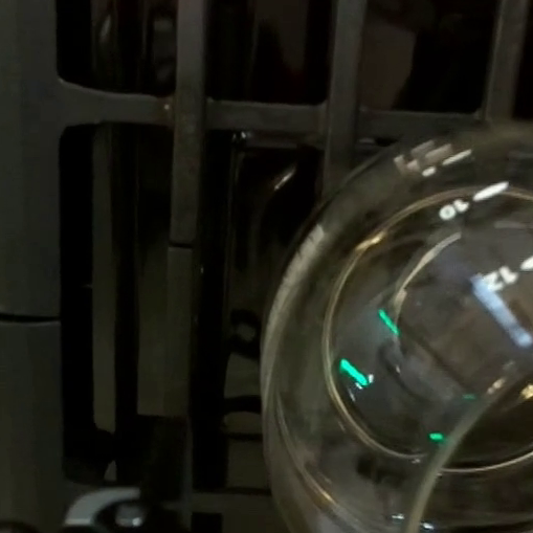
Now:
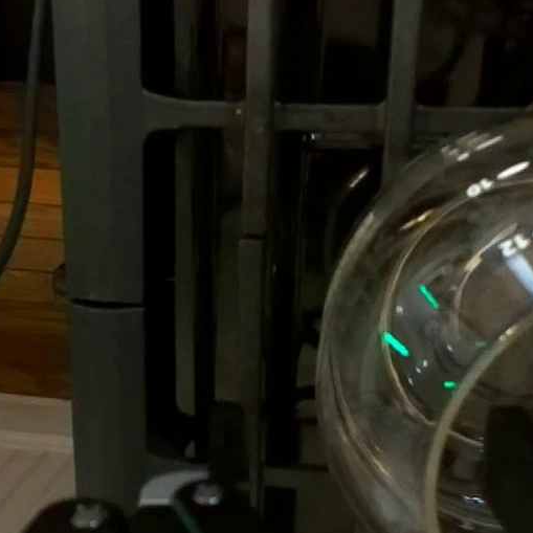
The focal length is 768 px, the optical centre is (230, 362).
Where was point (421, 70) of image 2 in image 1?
[362, 70]
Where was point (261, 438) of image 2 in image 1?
[189, 460]
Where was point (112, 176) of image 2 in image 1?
[24, 174]
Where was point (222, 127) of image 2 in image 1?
[148, 123]
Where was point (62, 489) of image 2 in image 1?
out of view
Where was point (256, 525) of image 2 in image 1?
on the gripper
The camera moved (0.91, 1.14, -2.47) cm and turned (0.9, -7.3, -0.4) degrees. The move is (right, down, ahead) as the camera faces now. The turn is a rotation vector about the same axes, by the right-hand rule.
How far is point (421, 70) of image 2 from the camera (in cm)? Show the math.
Match in image 1: (362, 70)
Lens distortion: small
With the camera's turn undone = (362, 70) rotated by (-0.9, 7.3, 0.4) degrees = (467, 76)
Parallax in x = 467 - 421 = 46 px
Pixels from centre = 467 - 230 = 237 px
Depth = (focal length * move right - pixels from centre * move ahead) / parallax = (768 * 0.91 - 237 * (-2.47)) / 46 = (698.88 - (-585.39)) / 46 = 1284.27 / 46 = 27.9 cm
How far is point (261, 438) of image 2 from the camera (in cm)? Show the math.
Match in image 1: (189, 460)
Lens distortion: small
With the camera's turn undone = (189, 460) rotated by (-0.9, 7.3, 0.4) degrees = (286, 472)
Parallax in y = 472 - 438 = 34 px
Pixels from centre = 472 - 362 = 110 px
Depth = (focal length * move down - pixels from centre * move ahead) / parallax = (768 * 1.14 - 110 * (-2.47)) / 34 = (875.52 - (-271.7)) / 34 = 1147.22 / 34 = 33.7 cm
